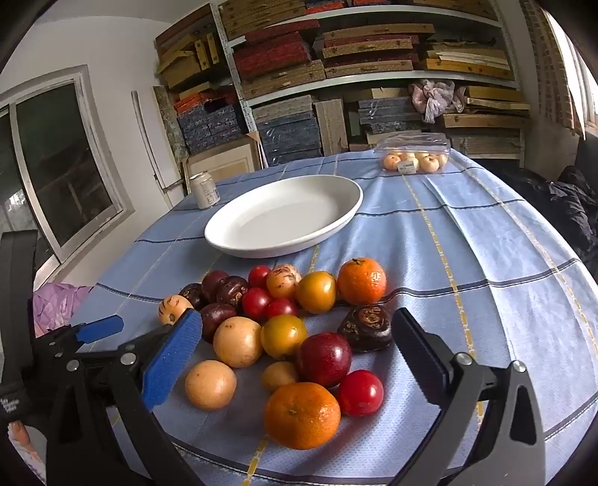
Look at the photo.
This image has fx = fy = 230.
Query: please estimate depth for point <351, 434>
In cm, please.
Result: Estimated at 10.9cm.
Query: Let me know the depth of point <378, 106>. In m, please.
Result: Roughly 1.103m.
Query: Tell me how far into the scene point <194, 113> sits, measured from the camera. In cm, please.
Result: It's about 140.3cm away.
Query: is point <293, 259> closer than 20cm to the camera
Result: No
